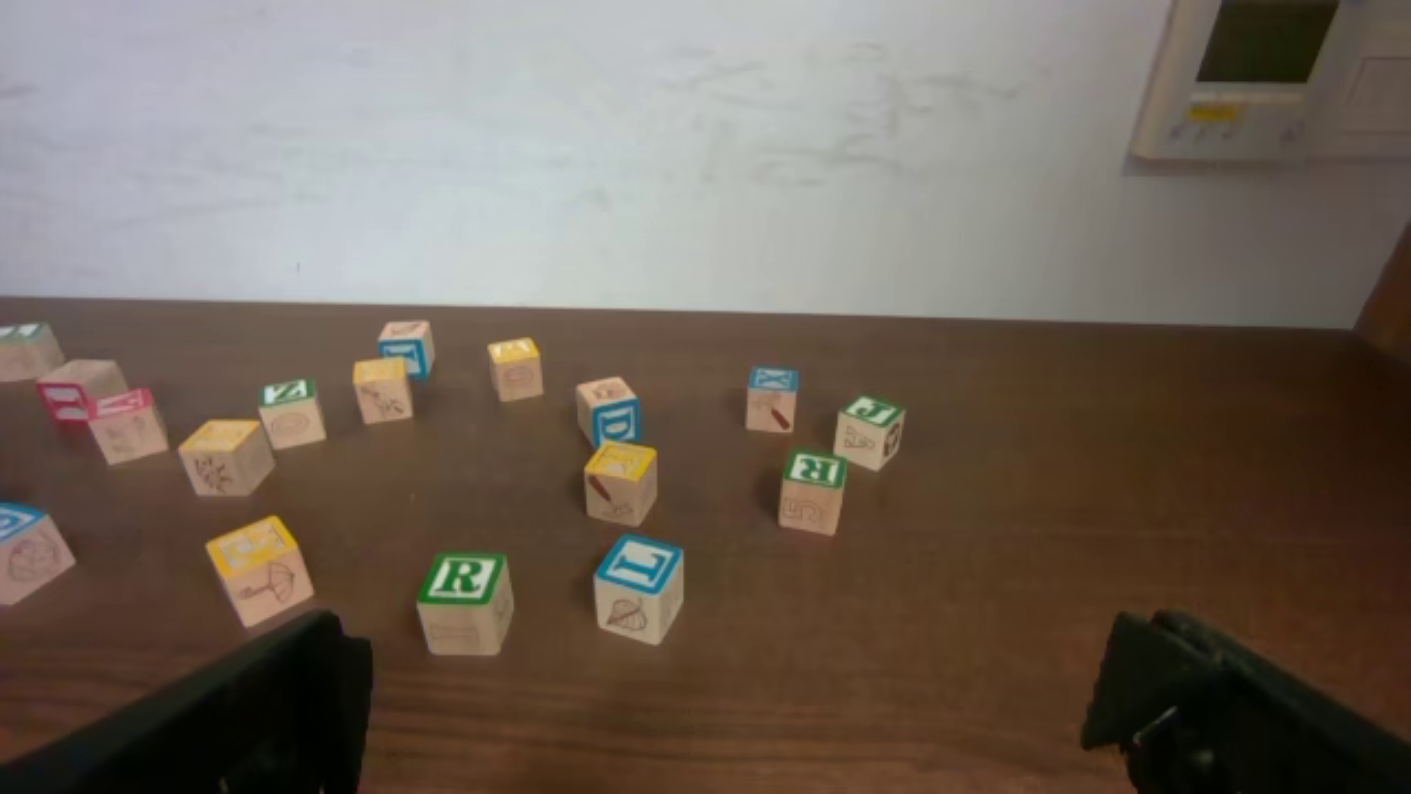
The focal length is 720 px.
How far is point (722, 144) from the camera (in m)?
0.575
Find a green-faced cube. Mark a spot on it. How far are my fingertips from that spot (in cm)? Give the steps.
Where the fingertips would meet: pixel (697, 657), depth ~ 9.5 cm
Green-faced cube: pixel (468, 596), depth ~ 29.4 cm
Ahead = object depth - fingertip depth = 29.4 - 9.5 = 19.9 cm
Right of the fingertips ~ -9.5 cm
Down from the fingertips ~ 4.8 cm
Total distance = sqrt(ahead**2 + right**2 + down**2) = sqrt(19.9**2 + (-9.5)**2 + 4.8**2) = 22.6 cm
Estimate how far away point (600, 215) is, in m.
0.603
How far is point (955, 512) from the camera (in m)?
0.405
